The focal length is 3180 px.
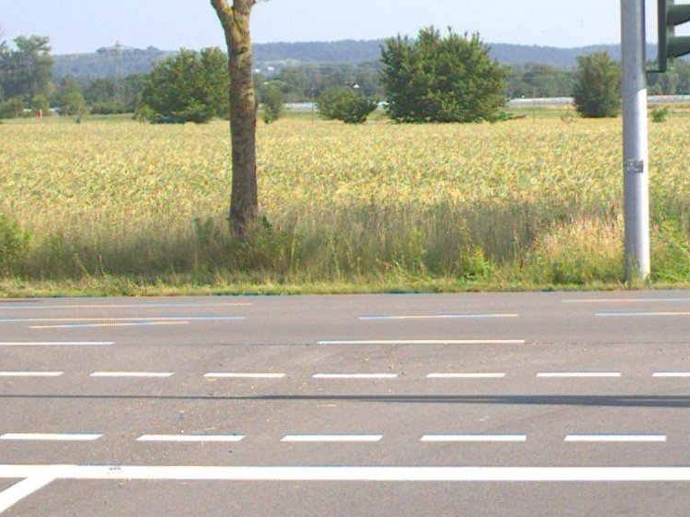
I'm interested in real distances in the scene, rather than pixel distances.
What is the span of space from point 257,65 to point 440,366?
77.5 feet

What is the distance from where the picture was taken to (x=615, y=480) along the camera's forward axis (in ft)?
45.3

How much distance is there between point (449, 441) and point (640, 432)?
1.14 metres

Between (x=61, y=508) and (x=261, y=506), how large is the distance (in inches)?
31.9

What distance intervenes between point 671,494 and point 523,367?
710cm

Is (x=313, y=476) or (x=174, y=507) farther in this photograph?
(x=313, y=476)

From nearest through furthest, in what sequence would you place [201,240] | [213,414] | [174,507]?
[174,507] → [213,414] → [201,240]

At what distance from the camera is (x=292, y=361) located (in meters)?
20.8

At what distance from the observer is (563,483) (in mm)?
13700

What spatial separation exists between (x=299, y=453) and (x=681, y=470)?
1955mm

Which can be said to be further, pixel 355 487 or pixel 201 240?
pixel 201 240

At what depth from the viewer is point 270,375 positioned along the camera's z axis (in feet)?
64.7

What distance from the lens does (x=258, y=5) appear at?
143 feet

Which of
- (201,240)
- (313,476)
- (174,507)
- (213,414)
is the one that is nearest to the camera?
(174,507)

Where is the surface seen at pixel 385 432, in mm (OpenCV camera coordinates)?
(203, 868, 15940)

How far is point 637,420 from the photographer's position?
16407mm

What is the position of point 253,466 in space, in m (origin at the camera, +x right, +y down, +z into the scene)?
(-0.42, 0.94, 14.48)

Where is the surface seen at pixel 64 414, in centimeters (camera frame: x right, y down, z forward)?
(-150, 83, 1706)

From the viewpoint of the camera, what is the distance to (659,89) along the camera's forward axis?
34950mm

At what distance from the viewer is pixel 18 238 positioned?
43948mm

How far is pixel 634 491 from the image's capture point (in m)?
13.3

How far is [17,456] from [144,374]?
4.95 m
